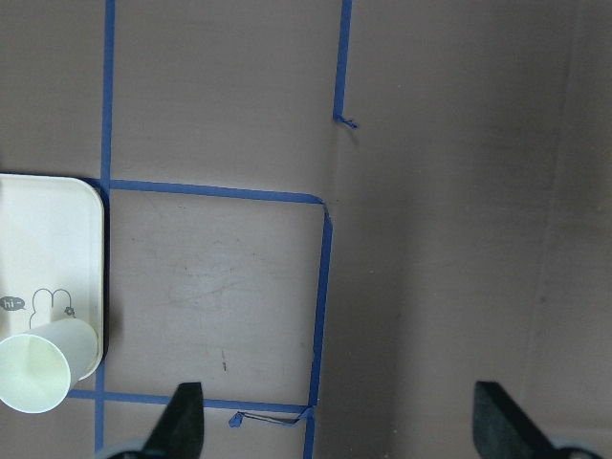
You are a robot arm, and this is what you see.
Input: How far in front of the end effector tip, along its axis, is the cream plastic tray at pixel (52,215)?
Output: Roughly 31.9cm.
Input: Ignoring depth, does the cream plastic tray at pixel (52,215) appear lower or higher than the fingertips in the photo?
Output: Higher.
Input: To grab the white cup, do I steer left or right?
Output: Left.
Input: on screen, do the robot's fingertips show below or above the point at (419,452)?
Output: Above.
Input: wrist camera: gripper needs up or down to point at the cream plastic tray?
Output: Up.
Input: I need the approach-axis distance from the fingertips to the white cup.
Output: Roughly 30.8cm.
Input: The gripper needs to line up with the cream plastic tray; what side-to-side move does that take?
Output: Left by 29.0cm.
